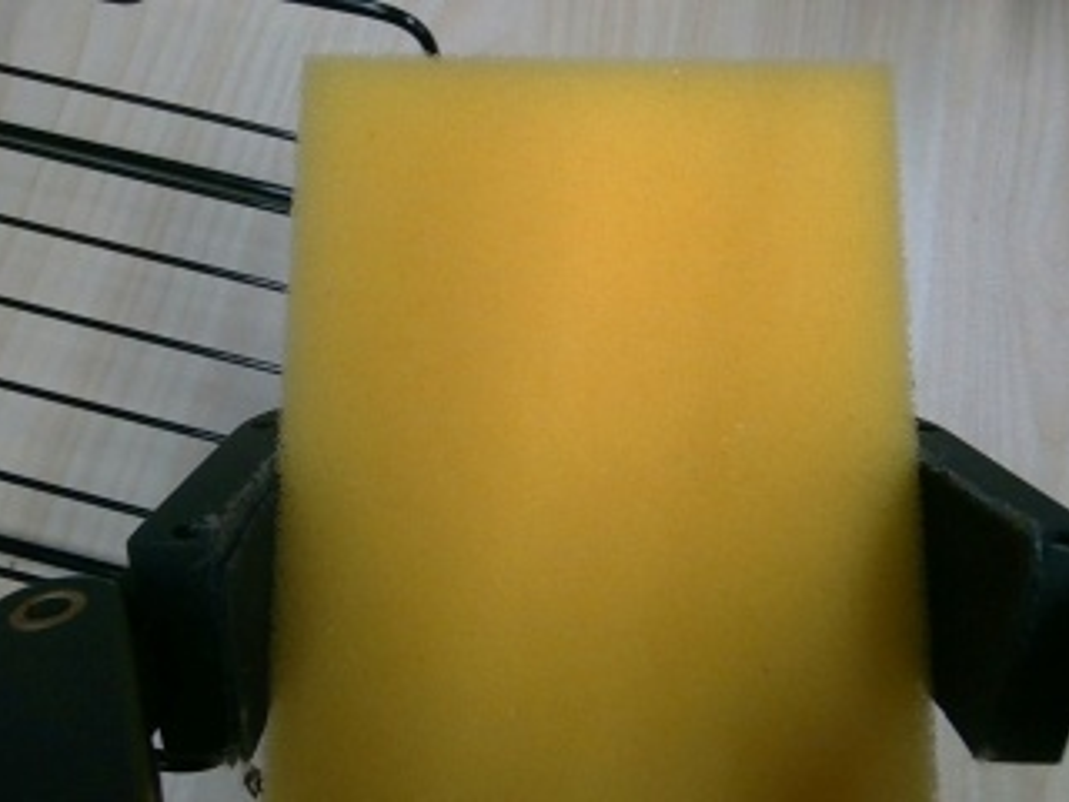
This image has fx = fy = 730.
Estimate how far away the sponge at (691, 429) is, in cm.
7.9
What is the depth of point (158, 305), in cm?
19.0
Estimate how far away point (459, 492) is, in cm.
7.4
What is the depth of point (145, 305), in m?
0.190
